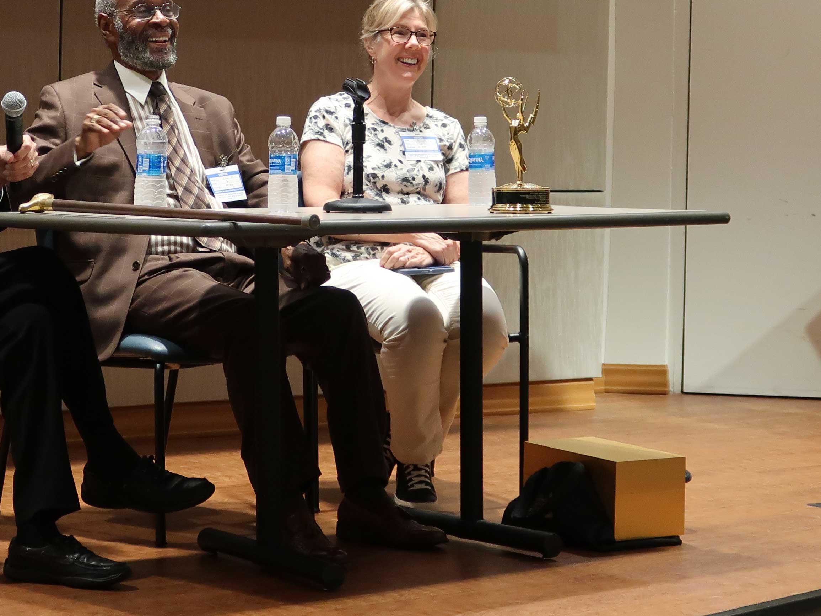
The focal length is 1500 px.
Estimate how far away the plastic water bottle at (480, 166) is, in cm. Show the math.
Endpoints: (481, 116), (482, 204)
Actual size ≈ 19.0 cm
Apparent size = √((482 − 481)² + (204 − 116)²) = 88 px
Depth = focal length × actual size / apparent size = 1500 × 19.0 / 88 = 323.9 cm
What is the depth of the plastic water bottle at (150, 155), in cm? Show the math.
Endpoints: (152, 114), (151, 206)
Actual size ≈ 17.7 cm
Apparent size = √((152 − 151)² + (206 − 114)²) = 92 px
Depth = focal length × actual size / apparent size = 1500 × 17.7 / 92 = 288.6 cm
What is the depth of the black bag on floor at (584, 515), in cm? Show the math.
Endpoints: (521, 487), (680, 542)
Actual size ≈ 34.6 cm
Apparent size = √((680 − 521)² + (542 − 487)²) = 168 px
Depth = focal length × actual size / apparent size = 1500 × 34.6 / 168 = 308.9 cm
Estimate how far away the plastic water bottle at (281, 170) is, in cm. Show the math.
Endpoints: (283, 115), (283, 213)
Actual size ≈ 18.6 cm
Apparent size = 213 − 115 = 98 px
Depth = focal length × actual size / apparent size = 1500 × 18.6 / 98 = 284.7 cm
